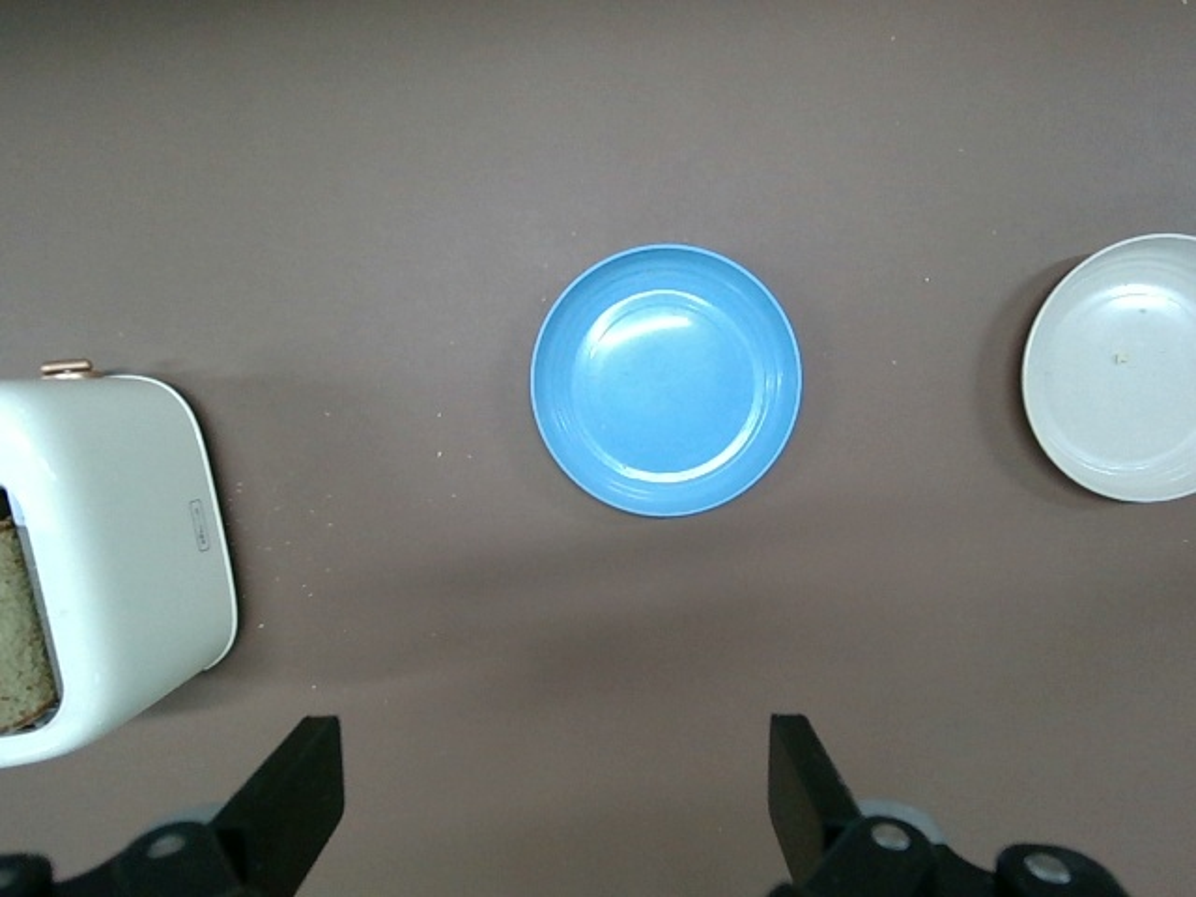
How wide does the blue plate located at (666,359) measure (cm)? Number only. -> 19.8
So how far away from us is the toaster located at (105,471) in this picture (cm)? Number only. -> 43.2
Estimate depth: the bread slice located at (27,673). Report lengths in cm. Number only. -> 40.1
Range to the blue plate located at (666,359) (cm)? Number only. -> 54.4
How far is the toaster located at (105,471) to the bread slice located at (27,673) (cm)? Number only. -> 11.8
